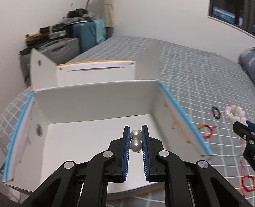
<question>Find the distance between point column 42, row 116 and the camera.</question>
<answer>Somewhere near 12 inches.</answer>
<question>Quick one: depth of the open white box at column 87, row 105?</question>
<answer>13 inches or so.</answer>
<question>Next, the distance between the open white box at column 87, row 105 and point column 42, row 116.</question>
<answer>Best guess: 5 inches.</answer>
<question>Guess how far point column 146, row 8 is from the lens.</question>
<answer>Roughly 39 inches from the viewpoint.</answer>
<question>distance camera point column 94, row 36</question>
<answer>I'd say 40 inches.</answer>
